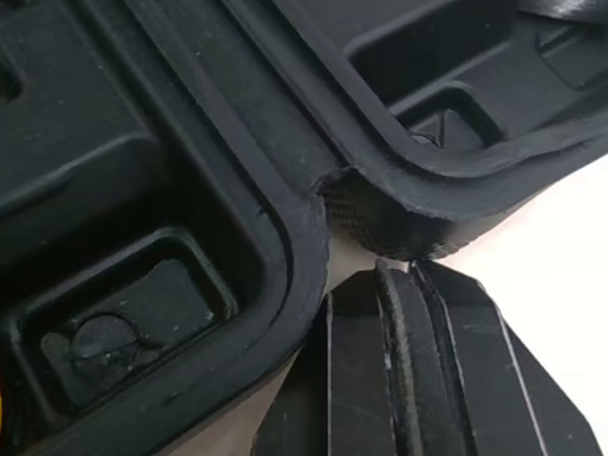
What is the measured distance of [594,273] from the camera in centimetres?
11.1

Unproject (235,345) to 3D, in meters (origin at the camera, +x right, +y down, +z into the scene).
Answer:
(-0.008, 0.013, 0.071)

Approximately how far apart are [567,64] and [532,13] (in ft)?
0.039

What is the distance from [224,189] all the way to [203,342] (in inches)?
0.81

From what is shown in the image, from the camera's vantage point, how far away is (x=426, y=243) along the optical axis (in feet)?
0.307

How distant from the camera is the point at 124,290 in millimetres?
97

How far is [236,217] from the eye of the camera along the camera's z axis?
80mm

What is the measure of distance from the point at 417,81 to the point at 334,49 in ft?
0.070

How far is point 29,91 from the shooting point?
9.4cm

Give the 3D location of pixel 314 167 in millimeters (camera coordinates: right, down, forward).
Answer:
(1, -8, 83)

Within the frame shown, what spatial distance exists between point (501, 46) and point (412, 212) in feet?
0.157

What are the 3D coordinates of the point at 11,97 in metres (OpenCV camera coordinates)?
(-0.043, -0.020, 0.096)

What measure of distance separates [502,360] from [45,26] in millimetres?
82

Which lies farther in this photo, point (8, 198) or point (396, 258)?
point (396, 258)

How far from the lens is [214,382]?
0.070 metres

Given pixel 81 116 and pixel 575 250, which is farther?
pixel 575 250

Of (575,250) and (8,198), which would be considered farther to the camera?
(575,250)

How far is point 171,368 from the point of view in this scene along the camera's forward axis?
71mm

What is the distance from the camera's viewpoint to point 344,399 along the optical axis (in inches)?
2.52

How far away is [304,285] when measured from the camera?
76 mm

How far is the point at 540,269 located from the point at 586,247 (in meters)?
0.011
